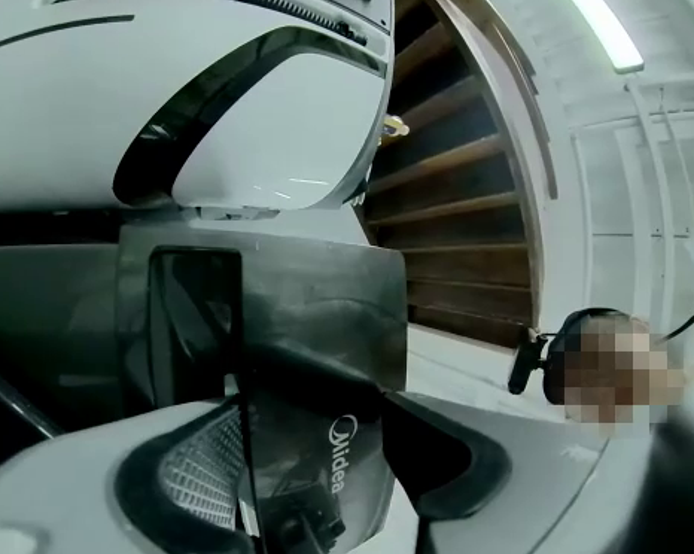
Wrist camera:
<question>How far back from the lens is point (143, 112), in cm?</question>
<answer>18.3</answer>
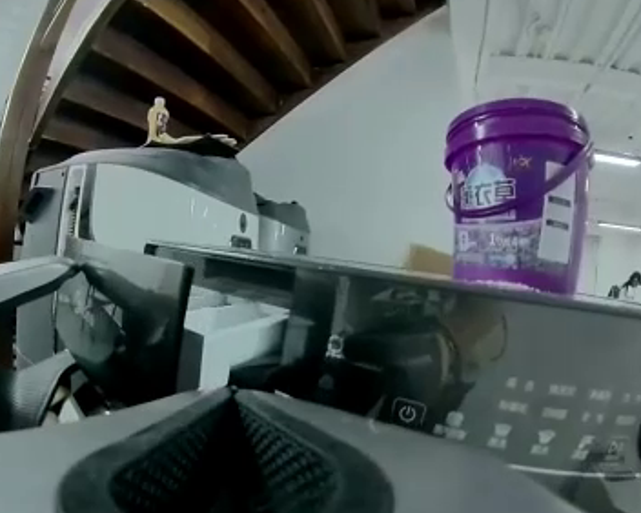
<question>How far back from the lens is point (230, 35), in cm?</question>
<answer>113.0</answer>
